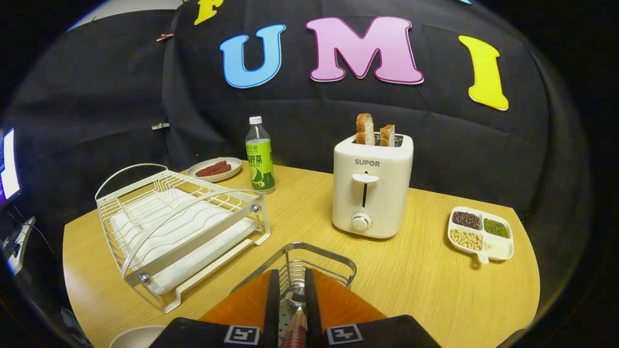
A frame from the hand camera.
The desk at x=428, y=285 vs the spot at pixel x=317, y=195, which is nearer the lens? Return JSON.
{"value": "desk at x=428, y=285"}
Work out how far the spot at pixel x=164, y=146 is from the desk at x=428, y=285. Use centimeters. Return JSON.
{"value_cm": 123.4}
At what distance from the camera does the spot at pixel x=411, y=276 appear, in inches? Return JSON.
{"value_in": 9.0}
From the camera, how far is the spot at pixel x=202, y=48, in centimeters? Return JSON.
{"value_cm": 69.1}
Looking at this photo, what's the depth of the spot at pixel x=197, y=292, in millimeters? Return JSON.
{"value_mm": 206}
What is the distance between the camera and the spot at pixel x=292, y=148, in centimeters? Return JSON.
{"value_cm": 72.7}
